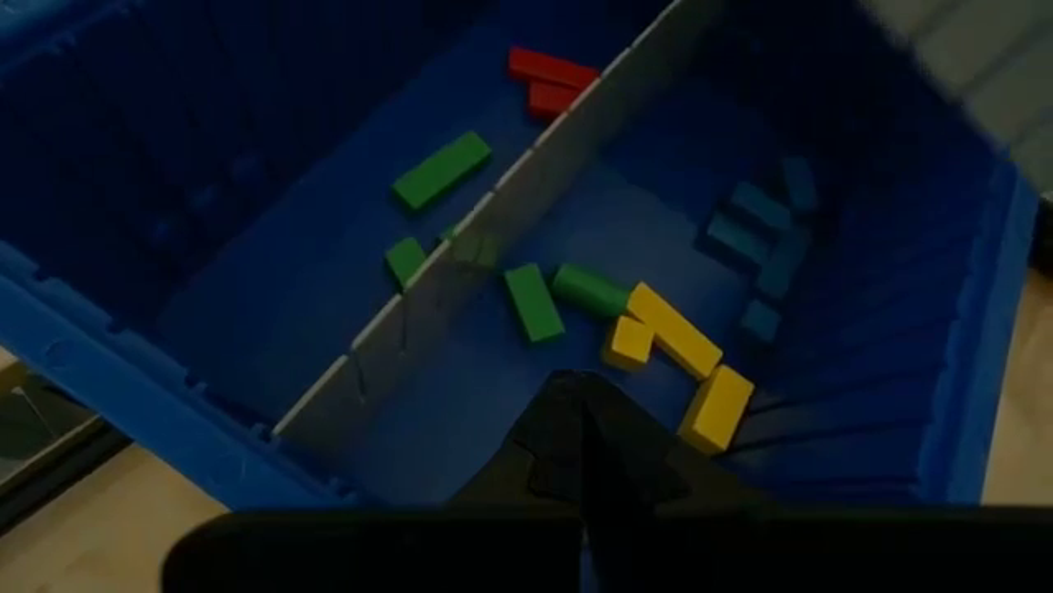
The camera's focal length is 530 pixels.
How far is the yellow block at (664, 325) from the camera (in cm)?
42.0
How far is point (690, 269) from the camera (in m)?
0.465
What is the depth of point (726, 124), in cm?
54.1
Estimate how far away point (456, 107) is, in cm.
47.9
